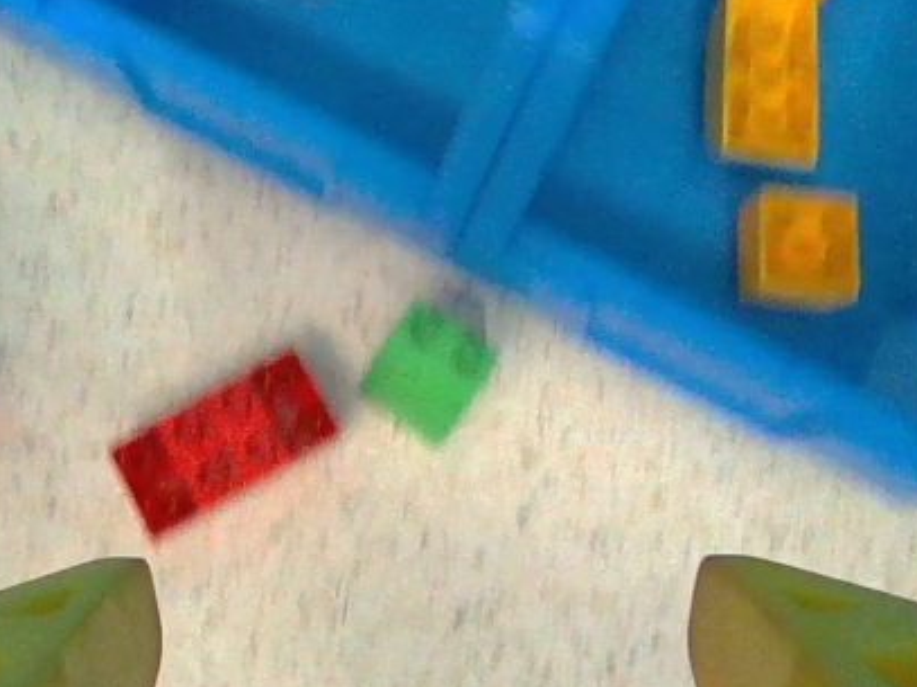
Is it accurate to tell a viewer of this photo that the green brick @ [431, 368] sits on the left side of the yellow brick @ [796, 233]?

yes

Which way should the camera pan to push the yellow brick @ [796, 233] out of the frame as quickly as possible: right or left?

left

